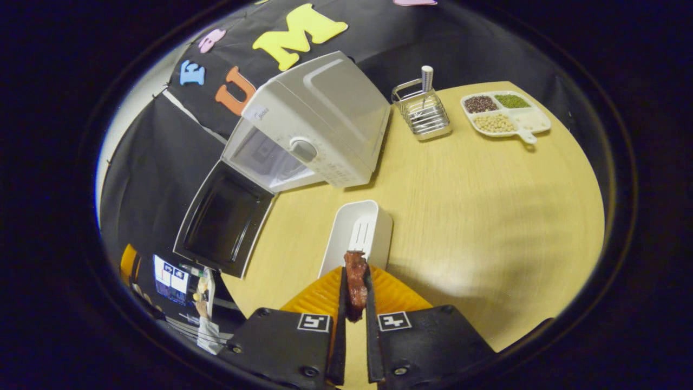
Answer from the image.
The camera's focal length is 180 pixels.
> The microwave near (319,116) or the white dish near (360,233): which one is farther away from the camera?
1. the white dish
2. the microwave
1
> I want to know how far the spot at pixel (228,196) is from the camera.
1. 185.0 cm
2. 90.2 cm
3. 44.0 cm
3
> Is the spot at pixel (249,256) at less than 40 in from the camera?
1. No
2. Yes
2
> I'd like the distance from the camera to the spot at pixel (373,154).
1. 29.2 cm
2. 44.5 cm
1
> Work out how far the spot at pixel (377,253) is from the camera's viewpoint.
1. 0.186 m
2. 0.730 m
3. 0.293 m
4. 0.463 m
1
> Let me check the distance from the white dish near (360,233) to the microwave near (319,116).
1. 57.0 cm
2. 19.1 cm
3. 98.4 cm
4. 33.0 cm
2
